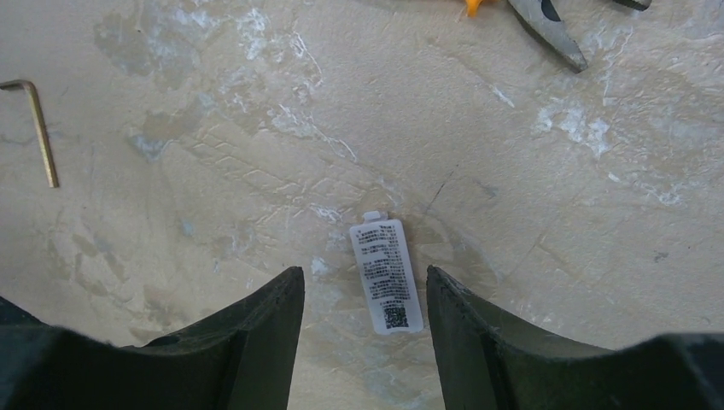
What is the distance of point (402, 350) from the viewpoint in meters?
0.178

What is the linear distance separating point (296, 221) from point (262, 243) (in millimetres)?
22

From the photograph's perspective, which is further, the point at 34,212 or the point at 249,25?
the point at 34,212

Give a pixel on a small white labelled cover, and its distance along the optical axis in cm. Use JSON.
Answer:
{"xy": [386, 275], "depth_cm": 16.8}

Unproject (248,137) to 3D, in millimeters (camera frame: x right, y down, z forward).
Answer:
(-58, -35, 178)

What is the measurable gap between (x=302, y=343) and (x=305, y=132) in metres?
0.107

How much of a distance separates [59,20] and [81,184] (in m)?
0.087

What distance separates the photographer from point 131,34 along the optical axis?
7.24 inches

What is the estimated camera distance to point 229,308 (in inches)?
3.78

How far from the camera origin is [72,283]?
0.735 ft

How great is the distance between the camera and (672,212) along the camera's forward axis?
140mm

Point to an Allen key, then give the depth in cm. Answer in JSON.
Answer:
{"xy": [38, 129], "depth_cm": 20.6}

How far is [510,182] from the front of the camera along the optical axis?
153 mm

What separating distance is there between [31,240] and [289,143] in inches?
7.33

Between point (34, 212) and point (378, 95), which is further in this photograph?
point (34, 212)

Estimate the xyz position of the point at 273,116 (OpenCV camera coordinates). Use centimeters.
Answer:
(-4.5, -4.4, 17.3)

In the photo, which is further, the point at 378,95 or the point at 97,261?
the point at 97,261

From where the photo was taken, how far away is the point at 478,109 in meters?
0.151

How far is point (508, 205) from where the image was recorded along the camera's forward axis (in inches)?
6.09
